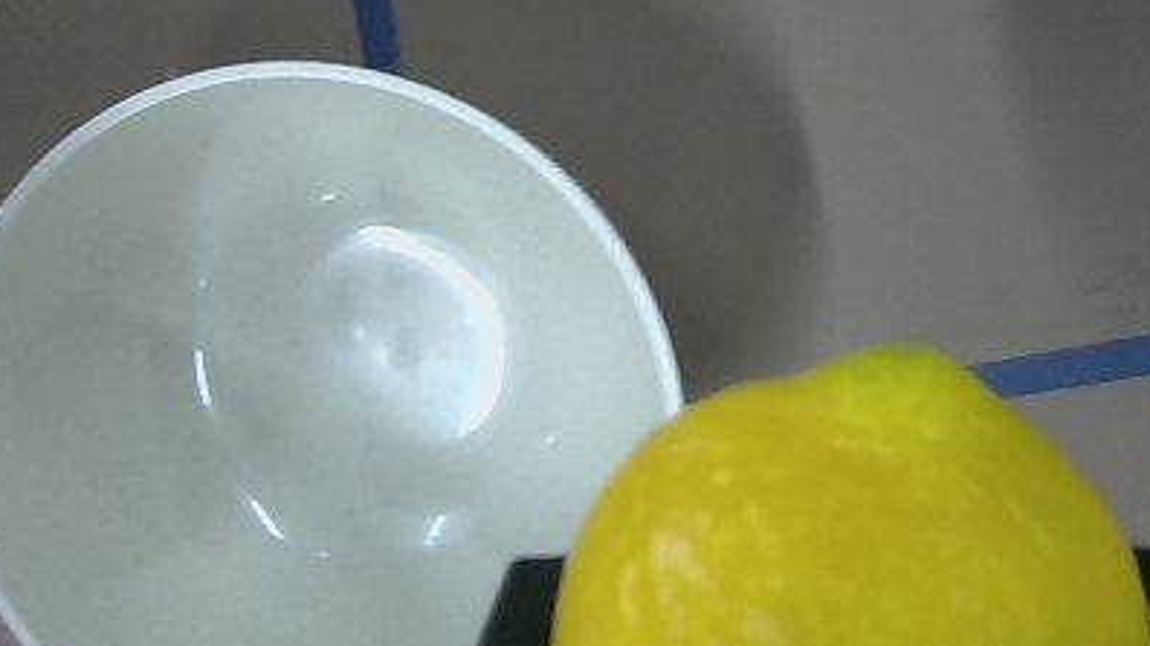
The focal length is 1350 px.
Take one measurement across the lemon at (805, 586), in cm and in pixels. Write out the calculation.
Actual size ≈ 5.7 cm
Opposite edges: (563, 586), (1139, 586)
Size in pixels = 1139 - 563 = 576 px
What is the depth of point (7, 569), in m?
0.28
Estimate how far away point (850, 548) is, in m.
0.12
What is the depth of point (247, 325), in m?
0.34
